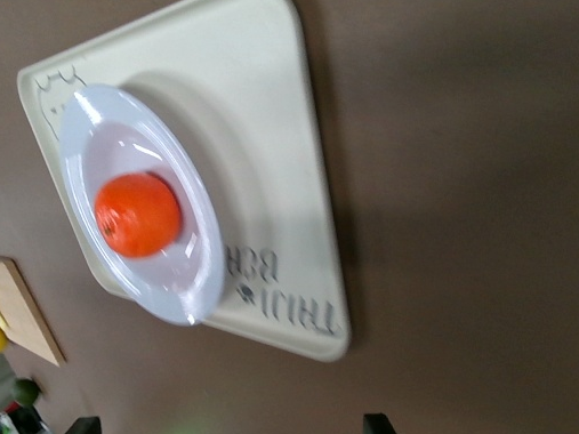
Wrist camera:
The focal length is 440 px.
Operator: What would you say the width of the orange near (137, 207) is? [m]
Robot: 0.070
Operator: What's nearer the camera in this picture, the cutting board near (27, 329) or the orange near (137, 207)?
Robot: orange
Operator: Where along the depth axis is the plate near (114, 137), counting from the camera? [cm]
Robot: 39.4
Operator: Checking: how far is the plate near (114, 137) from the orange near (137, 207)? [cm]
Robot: 8.1
